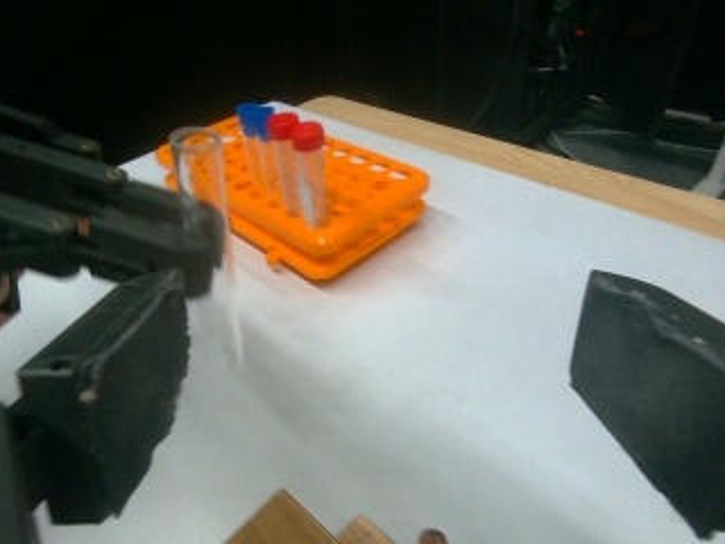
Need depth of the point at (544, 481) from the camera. The distance between the camera and the point at (544, 481) comes out to 24.3 cm.
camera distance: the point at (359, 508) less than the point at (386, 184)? yes
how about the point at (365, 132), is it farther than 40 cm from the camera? yes
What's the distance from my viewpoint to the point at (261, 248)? The depth of the point at (261, 248) is 38.6 cm.
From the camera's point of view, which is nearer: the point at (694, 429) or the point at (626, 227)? Looking at the point at (694, 429) and the point at (626, 227), the camera sits closer to the point at (694, 429).
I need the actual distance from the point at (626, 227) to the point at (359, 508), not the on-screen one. Taking depth into account, the point at (626, 227) and the point at (359, 508) are 30.4 cm apart.
